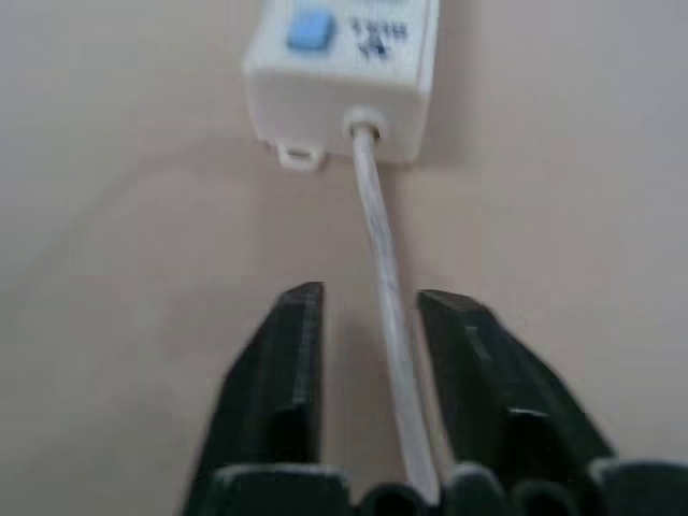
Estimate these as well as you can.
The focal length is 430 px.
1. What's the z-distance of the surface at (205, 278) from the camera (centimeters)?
14
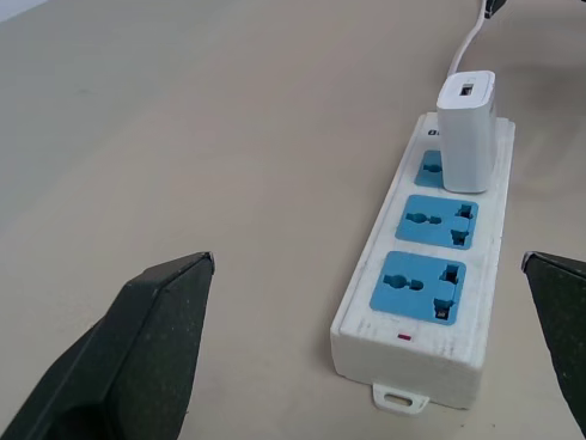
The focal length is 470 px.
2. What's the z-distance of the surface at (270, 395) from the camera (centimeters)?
19
